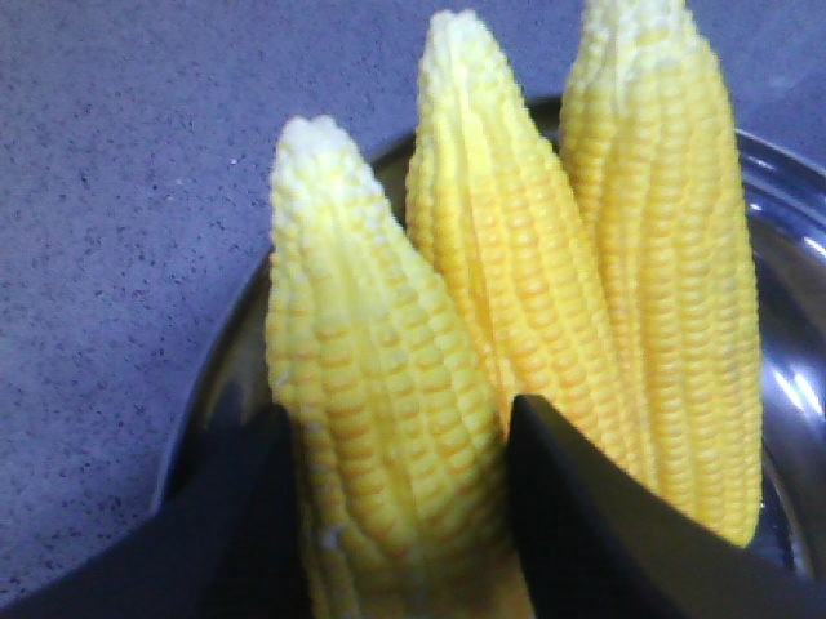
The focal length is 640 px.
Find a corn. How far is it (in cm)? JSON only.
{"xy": [377, 377], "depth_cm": 10.0}
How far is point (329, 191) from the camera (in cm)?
10.2
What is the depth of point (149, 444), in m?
0.24
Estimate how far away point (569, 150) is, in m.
0.15
